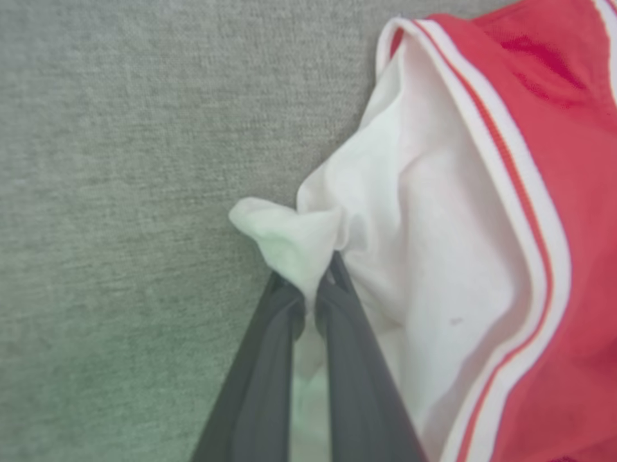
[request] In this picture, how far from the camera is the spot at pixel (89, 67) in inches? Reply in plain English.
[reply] The spot at pixel (89, 67) appears at a camera distance of 3.3 inches.
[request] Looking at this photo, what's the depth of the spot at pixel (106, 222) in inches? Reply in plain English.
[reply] The camera sees the spot at pixel (106, 222) at a depth of 3.4 inches.
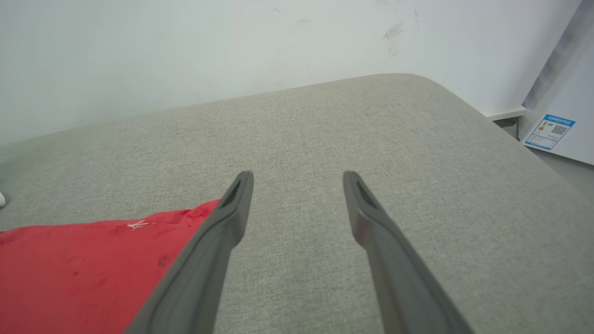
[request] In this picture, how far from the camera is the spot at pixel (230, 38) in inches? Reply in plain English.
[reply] The spot at pixel (230, 38) appears at a camera distance of 18.7 inches.
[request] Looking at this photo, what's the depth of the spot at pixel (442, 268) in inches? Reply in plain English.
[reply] The camera sees the spot at pixel (442, 268) at a depth of 6.3 inches.
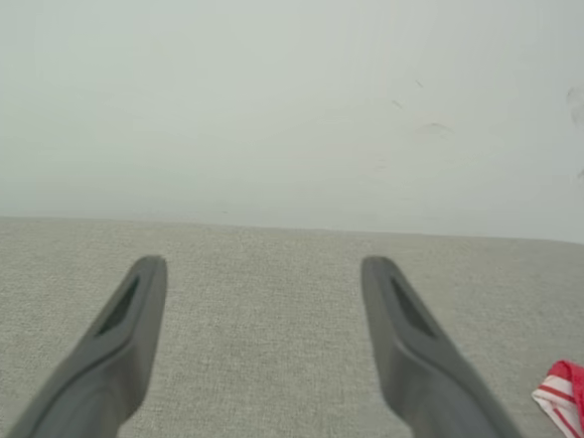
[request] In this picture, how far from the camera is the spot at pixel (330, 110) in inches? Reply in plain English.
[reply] The spot at pixel (330, 110) appears at a camera distance of 24.7 inches.
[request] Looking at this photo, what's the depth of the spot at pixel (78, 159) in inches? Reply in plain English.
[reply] The camera sees the spot at pixel (78, 159) at a depth of 26.3 inches.
